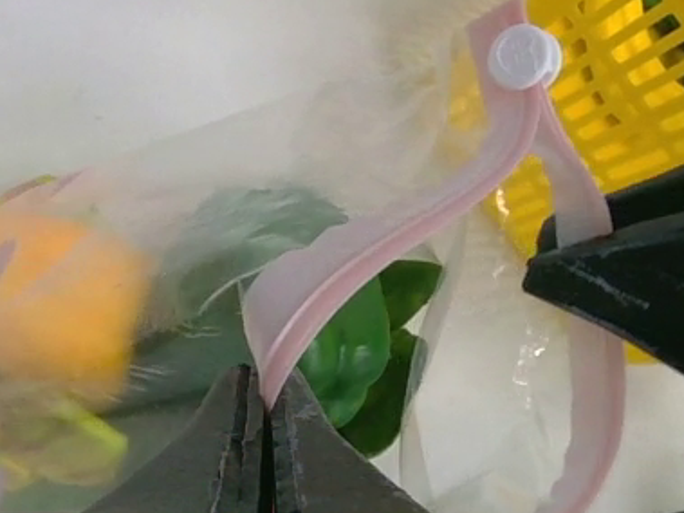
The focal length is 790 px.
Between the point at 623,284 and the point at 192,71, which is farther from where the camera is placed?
the point at 192,71

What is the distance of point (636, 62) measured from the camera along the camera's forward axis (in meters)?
0.424

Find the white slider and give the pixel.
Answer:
(524, 55)

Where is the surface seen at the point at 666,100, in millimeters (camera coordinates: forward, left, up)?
(431, -170, 82)

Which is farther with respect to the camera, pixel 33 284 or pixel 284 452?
pixel 33 284

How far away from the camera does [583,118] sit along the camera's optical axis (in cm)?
47.0

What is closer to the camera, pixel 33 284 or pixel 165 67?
pixel 33 284

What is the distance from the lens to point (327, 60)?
0.552 m

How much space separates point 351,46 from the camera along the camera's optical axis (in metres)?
0.566

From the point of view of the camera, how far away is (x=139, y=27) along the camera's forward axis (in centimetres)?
48.7

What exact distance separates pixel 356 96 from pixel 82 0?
19.0 cm

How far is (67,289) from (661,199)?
0.193 metres

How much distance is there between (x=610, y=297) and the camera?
22.8cm

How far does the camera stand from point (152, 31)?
0.490 m

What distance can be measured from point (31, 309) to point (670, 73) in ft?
1.078

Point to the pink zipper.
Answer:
(369, 237)

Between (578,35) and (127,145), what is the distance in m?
0.263

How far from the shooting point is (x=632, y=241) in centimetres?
21.9

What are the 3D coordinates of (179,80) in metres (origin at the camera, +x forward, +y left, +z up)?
(0.491, 0.105, 0.111)
